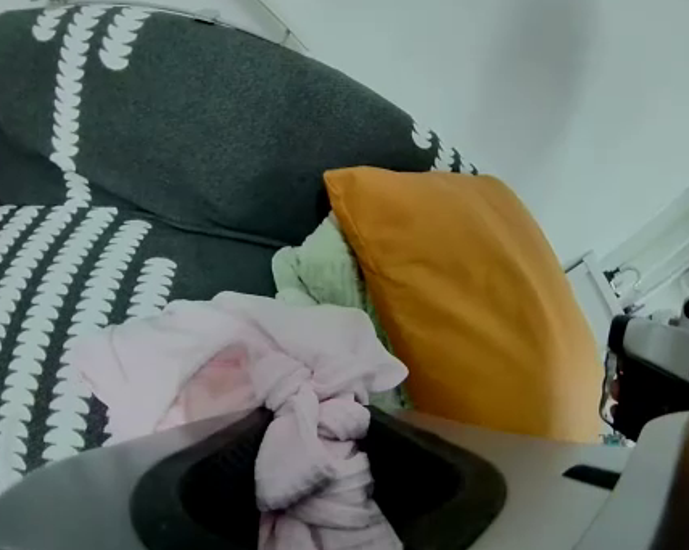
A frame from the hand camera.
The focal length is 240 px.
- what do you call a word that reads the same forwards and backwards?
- It's called a palindrome.
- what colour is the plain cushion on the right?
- orange / mustard
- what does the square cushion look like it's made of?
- Its cover looks like woven fabric.
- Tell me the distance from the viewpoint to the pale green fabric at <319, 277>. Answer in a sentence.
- It's roughly 0.336 m from the lens.
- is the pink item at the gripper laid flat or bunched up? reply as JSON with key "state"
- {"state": "bunched up"}
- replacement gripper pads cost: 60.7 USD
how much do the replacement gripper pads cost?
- 60.7 USD
